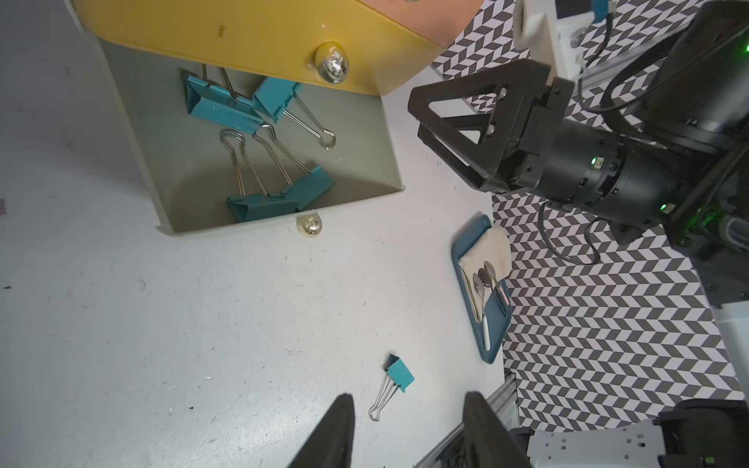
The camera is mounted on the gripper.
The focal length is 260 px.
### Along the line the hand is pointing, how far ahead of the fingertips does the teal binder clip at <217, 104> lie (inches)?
The teal binder clip at <217, 104>: 7.6in.

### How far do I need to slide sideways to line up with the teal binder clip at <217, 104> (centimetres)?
Maybe 15.5cm left.

